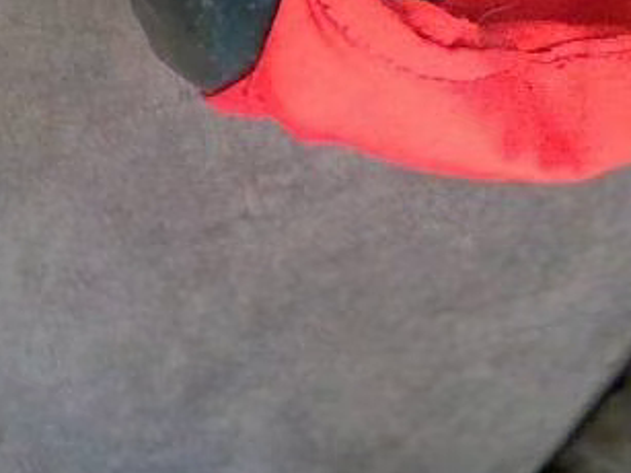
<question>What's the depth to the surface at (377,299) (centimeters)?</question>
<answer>approx. 35.4 cm</answer>
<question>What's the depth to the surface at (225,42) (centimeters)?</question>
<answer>approx. 6.9 cm</answer>
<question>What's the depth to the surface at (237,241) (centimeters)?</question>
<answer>approx. 32.1 cm</answer>
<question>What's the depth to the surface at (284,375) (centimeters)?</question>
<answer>approx. 36.1 cm</answer>
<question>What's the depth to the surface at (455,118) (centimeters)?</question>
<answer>approx. 7.8 cm</answer>
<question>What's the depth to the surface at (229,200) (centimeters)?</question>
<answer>approx. 31.3 cm</answer>
